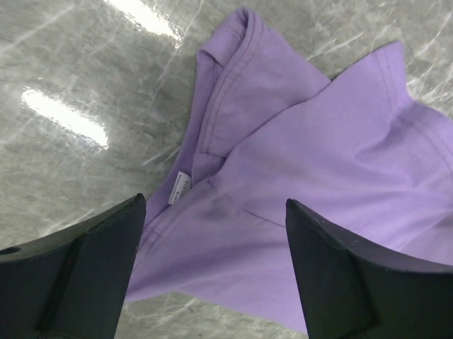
Is the white label close enough for the gripper's fingertips, given they can travel 10 centimetres at most?
=> Yes.
Which way — left or right — should the gripper slide to line up with the purple cloth at 347,146?
=> Right.
